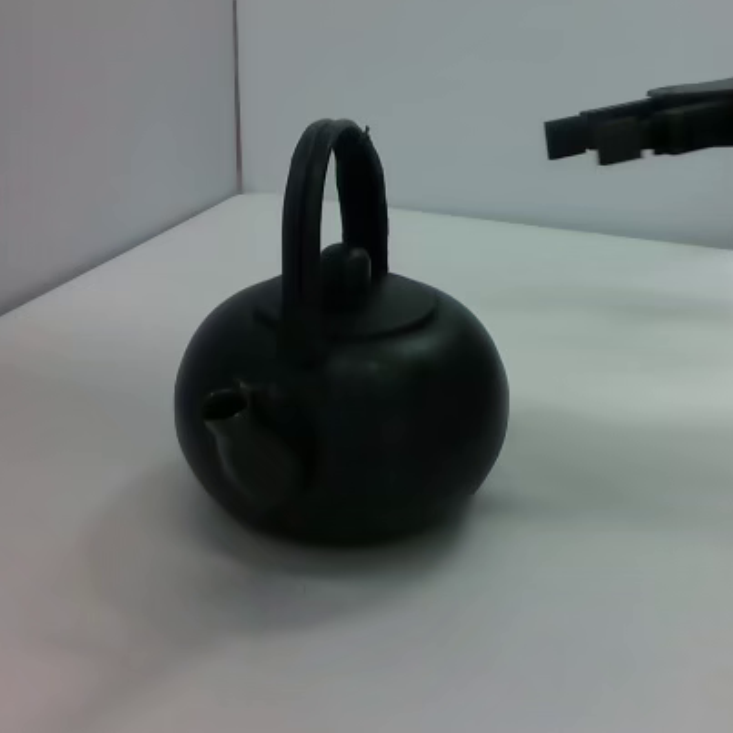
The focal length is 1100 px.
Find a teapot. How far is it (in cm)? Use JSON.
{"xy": [342, 386], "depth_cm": 39.2}
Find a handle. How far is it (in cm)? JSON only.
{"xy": [326, 139], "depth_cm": 40.3}
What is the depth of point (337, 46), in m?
0.836
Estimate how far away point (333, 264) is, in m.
0.411
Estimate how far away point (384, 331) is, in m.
0.408
